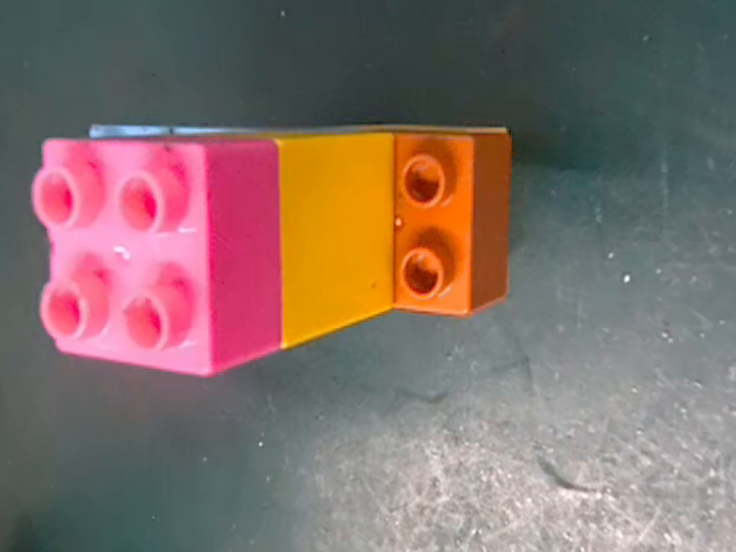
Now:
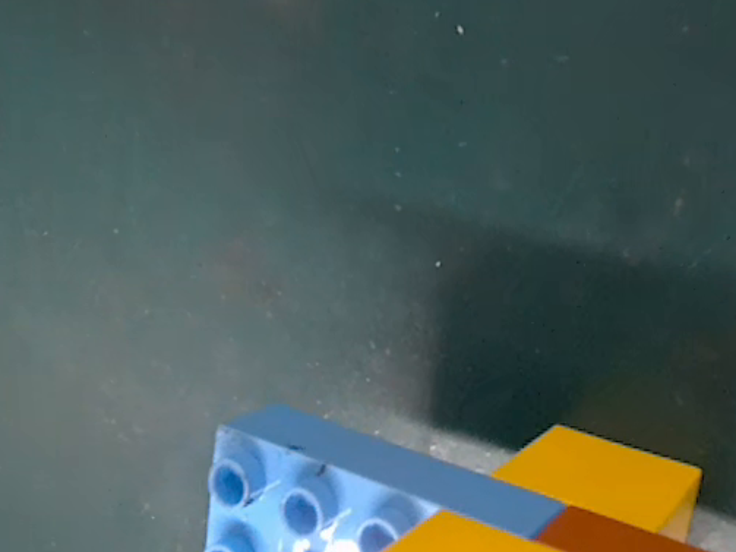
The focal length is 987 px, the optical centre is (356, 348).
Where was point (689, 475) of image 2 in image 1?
[498, 133]
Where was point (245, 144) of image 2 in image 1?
out of view
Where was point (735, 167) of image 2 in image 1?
out of view
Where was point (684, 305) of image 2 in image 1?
out of view
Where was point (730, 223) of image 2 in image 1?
out of view
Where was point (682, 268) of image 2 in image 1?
out of view
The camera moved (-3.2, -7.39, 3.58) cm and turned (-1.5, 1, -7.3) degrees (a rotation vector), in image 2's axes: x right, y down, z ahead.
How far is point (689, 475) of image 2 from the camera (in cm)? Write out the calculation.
Same point in image 1: (498, 133)
Lens distortion: small, but non-square pixels can throw off triangulation
Depth by eye ≈ 19.9 cm
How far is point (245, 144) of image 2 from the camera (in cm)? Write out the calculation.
Same point in image 1: out of view, so can't triangulate
Depth by eye ≈ 24.7 cm
